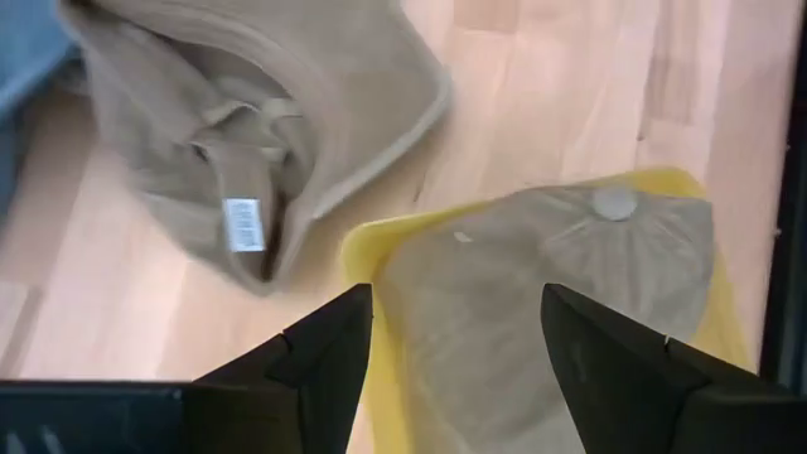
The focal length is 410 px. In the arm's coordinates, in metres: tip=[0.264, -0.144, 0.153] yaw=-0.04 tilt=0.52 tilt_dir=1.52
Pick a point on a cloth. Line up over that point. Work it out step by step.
Cloth: at (267, 98)
Where the gripper would land: (426, 302)
Offset right in the image ≈ -0.103 m
Offset up in the image ≈ 0.135 m
Image right, in the arm's axes = (cos(yaw), sin(yaw)) = (cos(-0.04), sin(-0.04)) = (0.999, -0.040)
Image up, in the arm's axes = (-sin(yaw), cos(yaw)) = (0.040, 0.999)
Move = offset right · image right + offset up · image up = -0.103 · (0.999, -0.040) + 0.135 · (0.040, 0.999) = (-0.097, 0.139) m
Target = tip + move = (0.264, -0.144) + (-0.097, 0.139) = (0.167, -0.005) m
Length of the move = √((-0.097)² + 0.139²) = 0.169 m
Lined up already (within 0.02 m)? 0.169 ≥ 0.02, so no
